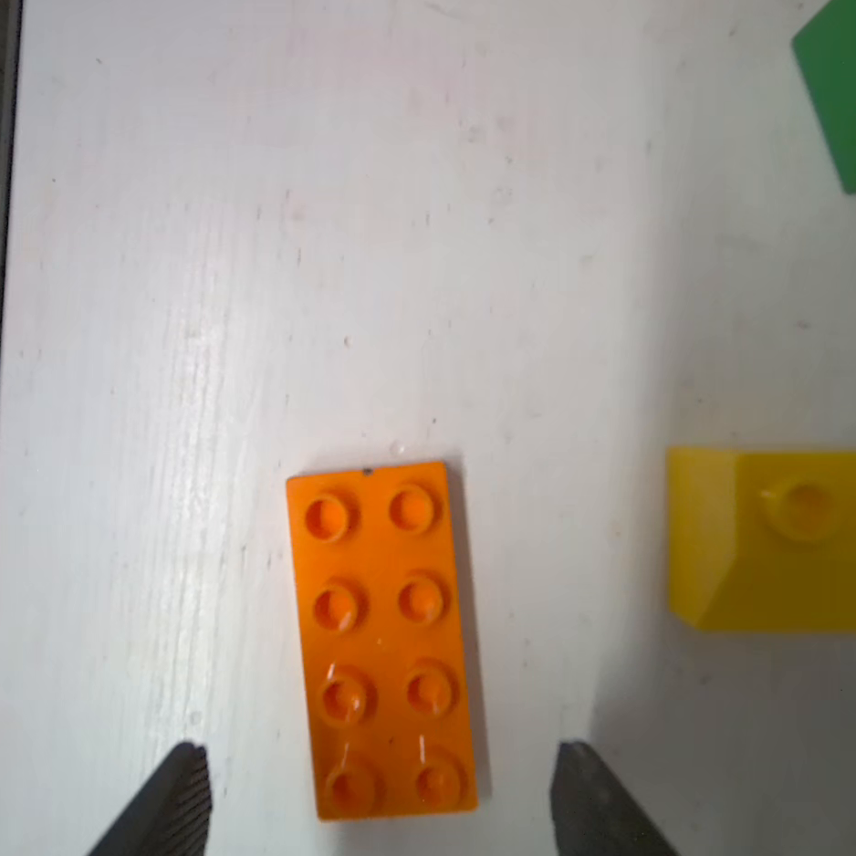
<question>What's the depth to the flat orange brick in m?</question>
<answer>0.121 m</answer>
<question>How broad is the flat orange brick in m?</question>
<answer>0.032 m</answer>
